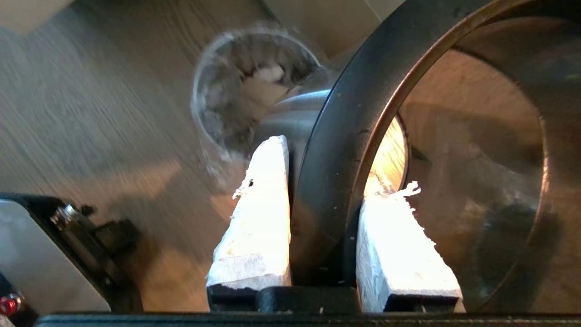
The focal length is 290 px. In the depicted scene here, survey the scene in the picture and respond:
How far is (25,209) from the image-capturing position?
47.1cm

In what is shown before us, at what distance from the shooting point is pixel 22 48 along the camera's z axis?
720mm

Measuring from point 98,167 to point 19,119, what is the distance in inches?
8.93

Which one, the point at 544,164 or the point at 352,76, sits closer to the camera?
the point at 352,76

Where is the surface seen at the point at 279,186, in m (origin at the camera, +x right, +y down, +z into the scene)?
(-0.004, 0.007, 0.098)

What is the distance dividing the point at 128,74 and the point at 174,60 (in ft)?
0.40

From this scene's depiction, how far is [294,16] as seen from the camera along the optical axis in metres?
0.58

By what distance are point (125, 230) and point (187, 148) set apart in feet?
0.77

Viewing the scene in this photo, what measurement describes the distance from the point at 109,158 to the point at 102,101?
0.14 metres

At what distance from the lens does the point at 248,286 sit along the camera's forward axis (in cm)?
6.9

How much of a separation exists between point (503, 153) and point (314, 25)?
1.366 feet

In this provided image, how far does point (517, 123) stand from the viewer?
19.4 centimetres

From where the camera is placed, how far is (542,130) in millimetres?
192

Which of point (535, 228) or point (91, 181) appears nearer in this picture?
point (535, 228)

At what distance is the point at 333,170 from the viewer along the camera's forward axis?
9.6 centimetres

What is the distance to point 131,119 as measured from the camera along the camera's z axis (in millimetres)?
730

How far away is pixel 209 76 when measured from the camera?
41.4cm

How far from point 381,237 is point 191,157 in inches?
27.84

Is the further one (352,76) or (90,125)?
(90,125)

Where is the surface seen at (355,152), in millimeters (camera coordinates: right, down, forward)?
(21, -4, 96)

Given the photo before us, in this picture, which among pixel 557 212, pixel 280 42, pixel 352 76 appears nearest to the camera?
pixel 352 76

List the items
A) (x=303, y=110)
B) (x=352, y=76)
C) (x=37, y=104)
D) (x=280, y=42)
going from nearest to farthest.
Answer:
(x=352, y=76) → (x=303, y=110) → (x=280, y=42) → (x=37, y=104)

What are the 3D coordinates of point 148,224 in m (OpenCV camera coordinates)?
(-0.356, 0.149, 0.727)
